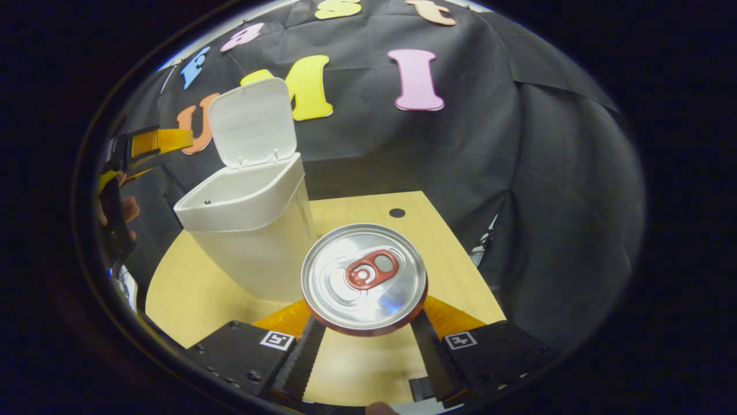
The depth of the can seen at <364, 279> is 3.6in.
The depth at point <468, 108> is 18.5in.
Along the optical axis, point <525, 217> is offset behind point <445, 327> by 17.7in.
In camera coordinates, point <424, 230> has a depth of 20.9in.
The distance from the camera to point <454, 289> is 13.7in.
From the lens, point <389, 347> is about 9.8in away.
The estimated distance from the can seen at <364, 279> to point <389, 347> is 11.4in.
Point <312, 94> lies at roughly 18.4in from the camera.
